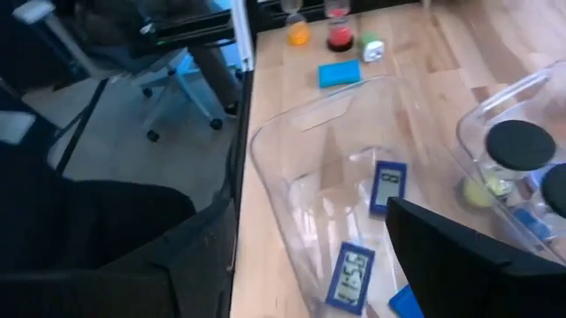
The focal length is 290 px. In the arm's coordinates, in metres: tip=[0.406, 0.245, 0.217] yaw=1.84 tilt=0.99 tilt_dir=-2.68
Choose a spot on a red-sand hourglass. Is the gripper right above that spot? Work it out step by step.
Red-sand hourglass: pixel (334, 42)
Where the gripper would land: (359, 297)
Error right in the image ~ 0.013 m (measured parallel to the ground, though from here the point appears left of the landing spot)
Error up in the image ~ 0.385 m
Image right, in the arm's axes = (cos(yaw), sin(yaw)) = (cos(1.84), sin(1.84)) = (-0.266, 0.964)
Image up, in the arm's axes = (-sin(yaw), cos(yaw)) = (-0.964, -0.266)
Move = error right * image right + error up * image up = 0.013 * (-0.266, 0.964) + 0.385 * (-0.964, -0.266) = (-0.375, -0.090) m
New position = tip + move = (0.406, 0.245) + (-0.375, -0.090) = (0.031, 0.155) m
Length of the move = sqrt((-0.375)**2 + (-0.090)**2) = 0.386 m
Lined up (within 0.02 m)? 0.386 >= 0.02, so no
